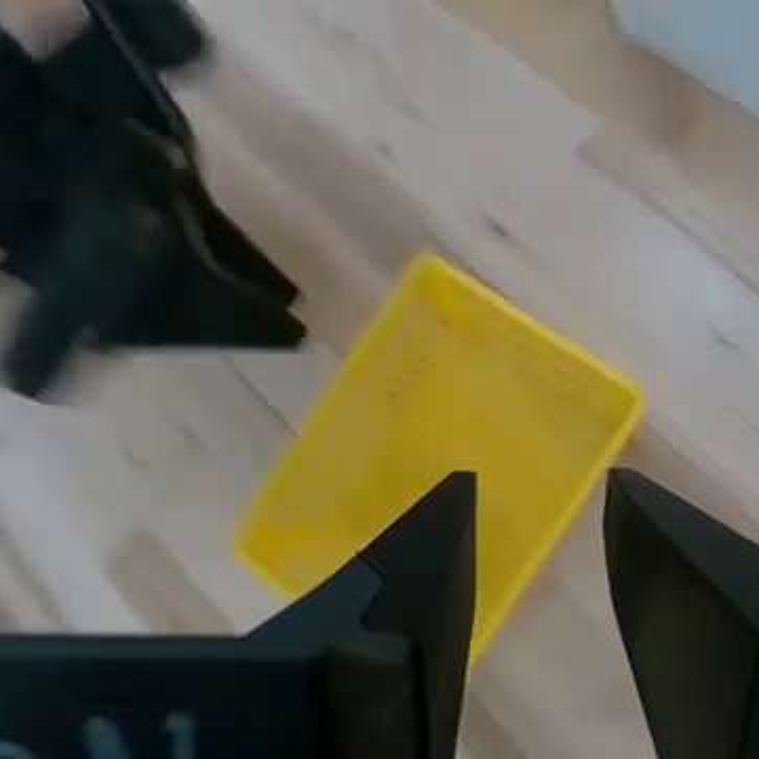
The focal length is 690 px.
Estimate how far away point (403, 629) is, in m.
0.061
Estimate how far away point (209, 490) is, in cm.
36.5
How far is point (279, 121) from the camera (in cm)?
38.7
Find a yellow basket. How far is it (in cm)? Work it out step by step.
Pixel: (466, 391)
Edges: (324, 398), (551, 549)
Size in pixels = √((551 − 324)² + (549 − 398)²) = 273 px
Physical size ≈ 11.9 cm
Depth = focal length × physical size / size in pixels = 690 × 11.9 / 273 = 30.1 cm
